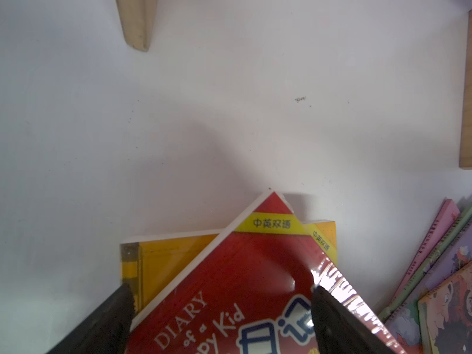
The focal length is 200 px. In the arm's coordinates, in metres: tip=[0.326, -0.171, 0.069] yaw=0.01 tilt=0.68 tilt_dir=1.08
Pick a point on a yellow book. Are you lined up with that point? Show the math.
Yellow book: pixel (168, 260)
Where the gripper would land if lowered straight down: (217, 287)
Offset right in the picture ≈ -0.023 m
Offset up in the picture ≈ 0.010 m
Picture right, in the arm's axes = (cos(yaw), sin(yaw)) = (cos(0.01), sin(0.01)) = (1.000, 0.010)
Picture up, in the arm's axes = (-sin(yaw), cos(yaw)) = (-0.010, 1.000)
Move = offset right × picture right + offset up × picture up = -0.023 × (1.000, 0.010) + 0.010 × (-0.010, 1.000) = (-0.023, 0.010) m
Goal = tip + move = (0.326, -0.171) + (-0.023, 0.010) = (0.303, -0.161) m
Length of the move = √((-0.023)² + 0.010²) = 0.025 m
Lined up (within 0.02 m)? 0.025 ≥ 0.02, so no
